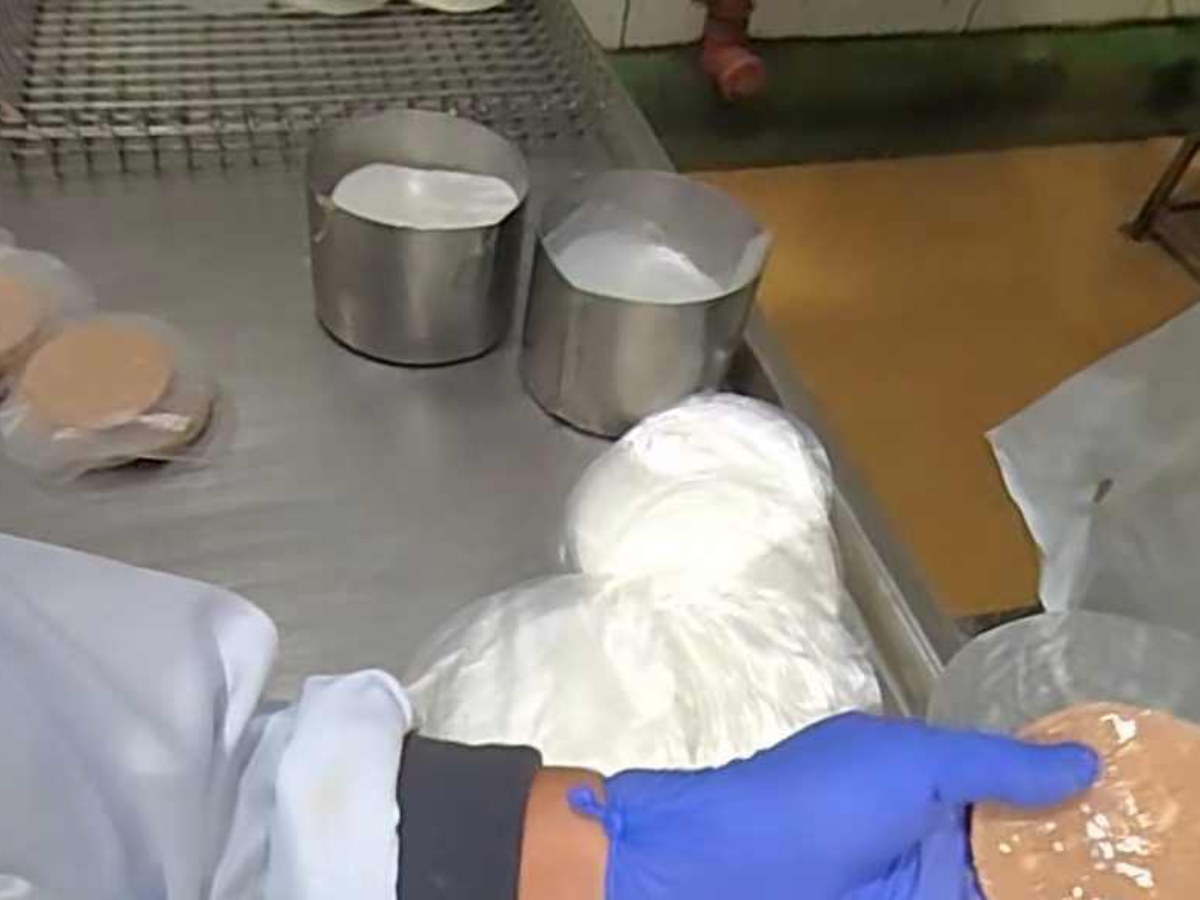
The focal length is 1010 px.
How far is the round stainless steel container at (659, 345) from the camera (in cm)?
65.0
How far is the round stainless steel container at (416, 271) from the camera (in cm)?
68.1
